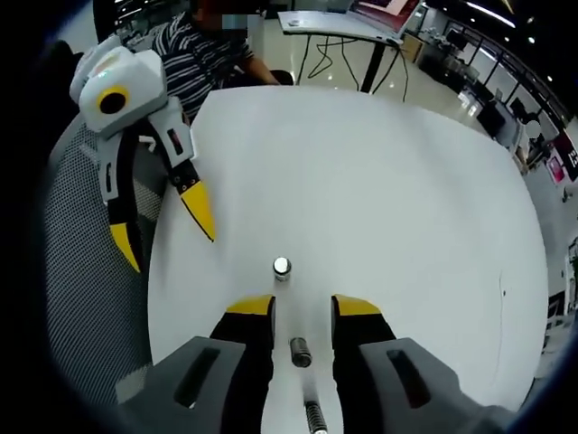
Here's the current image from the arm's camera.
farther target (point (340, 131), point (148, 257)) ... point (340, 131)
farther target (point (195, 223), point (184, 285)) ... point (195, 223)
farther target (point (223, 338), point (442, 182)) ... point (442, 182)
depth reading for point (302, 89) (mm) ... 352
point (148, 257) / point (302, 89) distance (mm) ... 422
